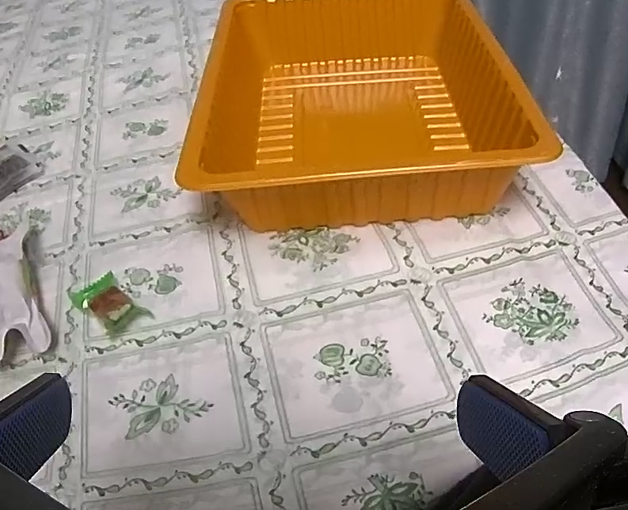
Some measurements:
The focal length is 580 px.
What distance separates the empty tray @ (370, 165) from the camera (cm)?
The empty tray @ (370, 165) sits 31.3 centimetres from the camera.
What depth would a depth sensor at the camera report for the surface at (285, 352) (cm)?
The surface at (285, 352) is at a depth of 30.8 centimetres.
I wonder if the surface at (587, 444) is further away from the camera than the surface at (557, 350).
no
please estimate depth for the surface at (357, 487)
I need it in cm.
The image puts the surface at (357, 487) at a depth of 25.2 centimetres.
Estimate how far from the lens the surface at (155, 230) is. I need it in cm.
The distance from the camera to the surface at (155, 230) is 38.2 centimetres.
Relative to the camera, is the surface at (242, 267) nearer than the surface at (294, 152)?
yes
In three-dimensional space, how far apart are the surface at (285, 352) and the empty tray @ (370, 165) (cm)?
The 3D distance between the surface at (285, 352) and the empty tray @ (370, 165) comes to 10.8 centimetres.
I want to know how far the surface at (155, 230) is from the surface at (242, 267). I need it in cm.
Between the surface at (155, 230) and the surface at (242, 267), the distance is 7.4 centimetres.
